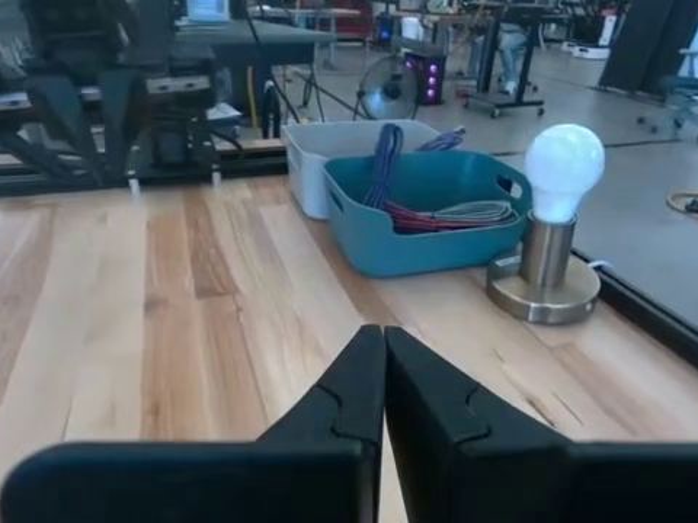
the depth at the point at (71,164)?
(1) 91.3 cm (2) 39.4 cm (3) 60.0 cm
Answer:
3
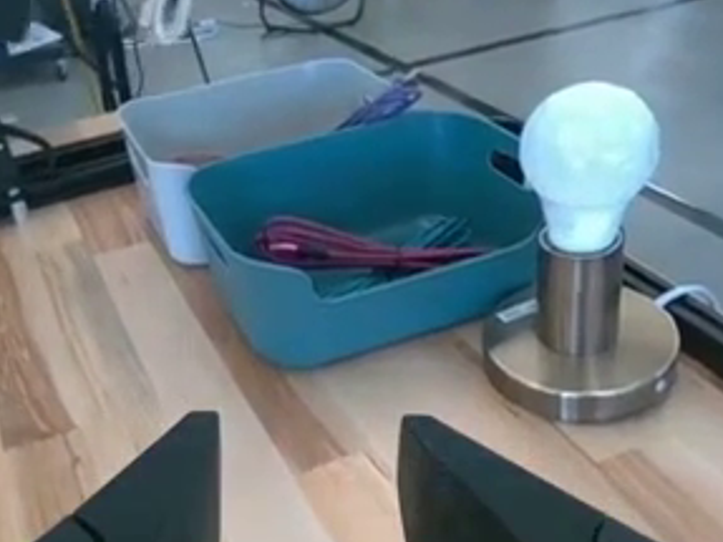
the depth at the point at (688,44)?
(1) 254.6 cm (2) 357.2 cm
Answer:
2
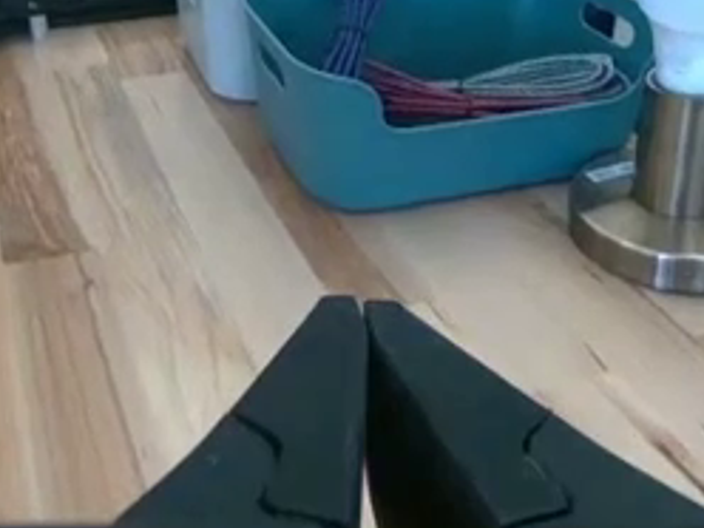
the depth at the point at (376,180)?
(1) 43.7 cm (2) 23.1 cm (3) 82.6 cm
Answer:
1
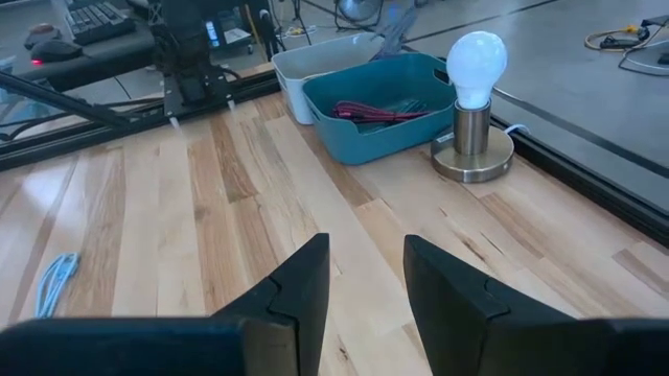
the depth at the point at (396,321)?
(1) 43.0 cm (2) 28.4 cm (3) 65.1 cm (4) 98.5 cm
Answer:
2
